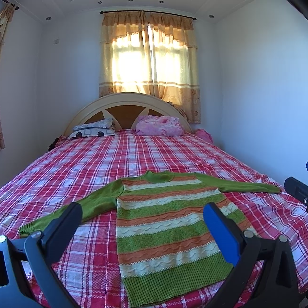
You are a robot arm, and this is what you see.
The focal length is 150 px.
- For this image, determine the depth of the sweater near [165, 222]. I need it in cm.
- ~38.2cm
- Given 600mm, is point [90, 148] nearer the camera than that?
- no
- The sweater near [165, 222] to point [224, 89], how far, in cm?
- ~242.7cm
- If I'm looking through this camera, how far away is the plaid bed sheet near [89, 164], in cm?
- ~82.2cm
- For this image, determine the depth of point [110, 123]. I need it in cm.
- ~172.8cm
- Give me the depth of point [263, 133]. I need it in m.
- ~1.432m
